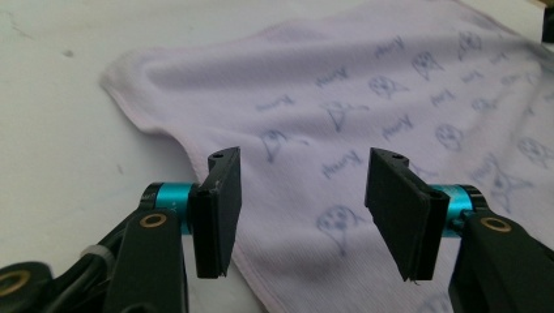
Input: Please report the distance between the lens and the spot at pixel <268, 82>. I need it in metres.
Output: It's about 0.194m away.
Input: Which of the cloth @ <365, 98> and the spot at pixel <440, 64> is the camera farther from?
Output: The spot at pixel <440, 64> is deeper.
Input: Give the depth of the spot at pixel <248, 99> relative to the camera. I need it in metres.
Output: Its depth is about 0.183m.
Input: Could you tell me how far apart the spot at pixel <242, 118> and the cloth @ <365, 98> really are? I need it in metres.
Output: They're about 0.090m apart.
